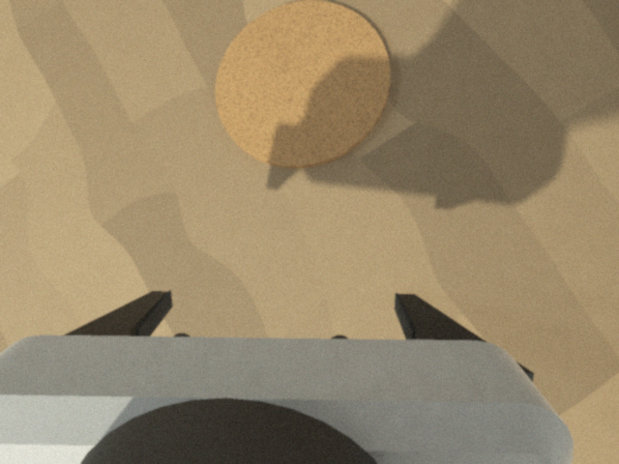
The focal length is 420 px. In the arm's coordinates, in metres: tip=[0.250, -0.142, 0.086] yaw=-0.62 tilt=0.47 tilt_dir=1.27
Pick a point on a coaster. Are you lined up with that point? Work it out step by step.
Coaster: pixel (303, 84)
Spot straight below the gripper: (311, 301)
Error right in the picture ~ -0.004 m
Error up in the picture ~ 0.113 m
Picture right, in the arm's axes = (cos(yaw), sin(yaw)) = (cos(-0.62), sin(-0.62)) = (0.814, -0.581)
Picture up, in the arm's axes = (-sin(yaw), cos(yaw)) = (0.581, 0.814)
Move = error right * picture right + error up * picture up = -0.004 * (0.814, -0.581) + 0.113 * (0.581, 0.814) = (0.062, 0.094) m
New position = tip + move = (0.250, -0.142) + (0.062, 0.094) = (0.312, -0.048) m
Length of the move = sqrt(0.062**2 + 0.094**2) = 0.113 m
Lined up (within 0.02 m)? 0.113 >= 0.02, so no
